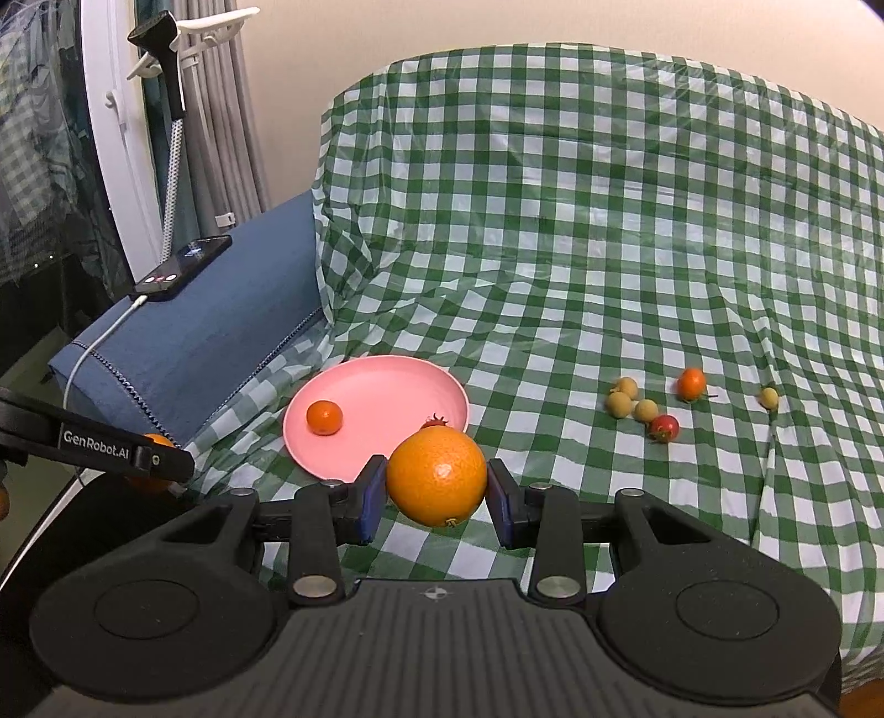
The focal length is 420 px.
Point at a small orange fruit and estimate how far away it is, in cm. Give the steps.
Location: (324, 415)
Edge pixels: (324, 400), (324, 435)
Span in the image = 435 - 400 = 35 px
True span: about 3.7 cm
Distance from the camera = focal length * true span / span in the image = 420 * 3.7 / 35 = 44.4 cm
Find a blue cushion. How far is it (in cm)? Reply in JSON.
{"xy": [161, 375], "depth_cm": 34.5}
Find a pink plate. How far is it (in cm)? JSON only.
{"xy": [388, 395], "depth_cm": 47.6}
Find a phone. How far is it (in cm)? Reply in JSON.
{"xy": [167, 280], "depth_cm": 40.0}
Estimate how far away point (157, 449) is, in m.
0.153
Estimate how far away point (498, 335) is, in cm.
56.8
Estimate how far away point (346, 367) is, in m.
0.494
